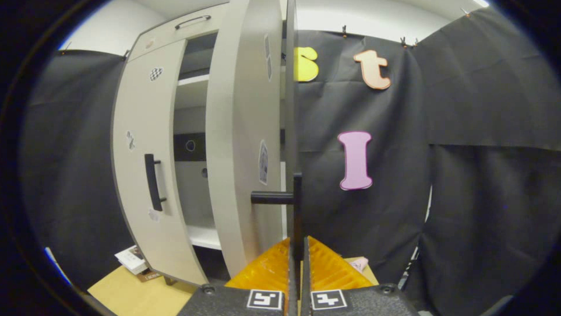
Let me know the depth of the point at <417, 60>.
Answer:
That's 76.5 centimeters.
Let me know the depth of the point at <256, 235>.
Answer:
That's 13.9 centimeters.
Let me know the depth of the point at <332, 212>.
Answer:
That's 89.4 centimeters.
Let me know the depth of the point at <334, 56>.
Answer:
That's 86.3 centimeters.
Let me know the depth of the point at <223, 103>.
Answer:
That's 9.6 centimeters.
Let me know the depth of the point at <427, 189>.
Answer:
That's 79.0 centimeters.
